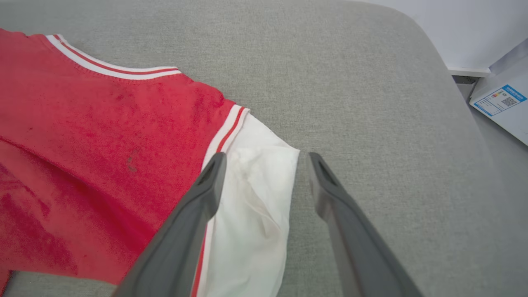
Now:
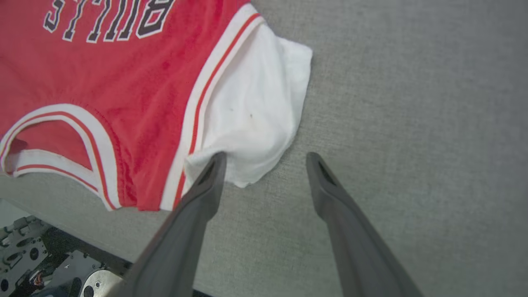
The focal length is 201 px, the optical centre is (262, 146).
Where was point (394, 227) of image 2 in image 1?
out of view
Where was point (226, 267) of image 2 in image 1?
out of view
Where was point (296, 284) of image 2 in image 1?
out of view
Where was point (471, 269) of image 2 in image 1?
out of view
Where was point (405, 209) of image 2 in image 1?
out of view
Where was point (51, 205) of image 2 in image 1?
out of view
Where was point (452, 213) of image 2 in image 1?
out of view
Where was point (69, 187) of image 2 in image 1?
out of view
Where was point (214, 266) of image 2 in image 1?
out of view
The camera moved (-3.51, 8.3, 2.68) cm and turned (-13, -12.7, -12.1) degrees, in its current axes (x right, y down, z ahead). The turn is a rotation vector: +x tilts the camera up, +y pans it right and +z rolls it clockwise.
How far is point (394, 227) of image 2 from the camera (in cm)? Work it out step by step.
Same point in image 1: out of view, so can't triangulate
Depth by eye ≈ 12.4 cm
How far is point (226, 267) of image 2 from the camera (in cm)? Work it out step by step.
Same point in image 1: out of view, so can't triangulate
Depth by eye ≈ 13.9 cm
